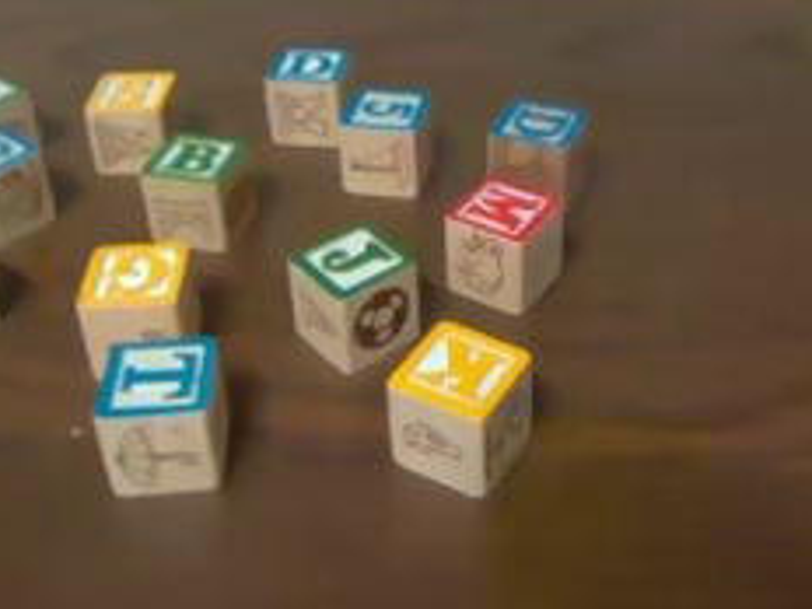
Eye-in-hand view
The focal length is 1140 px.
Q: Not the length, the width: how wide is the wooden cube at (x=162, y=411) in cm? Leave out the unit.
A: 3.3
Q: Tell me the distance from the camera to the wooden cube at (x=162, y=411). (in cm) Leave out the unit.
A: 29.7
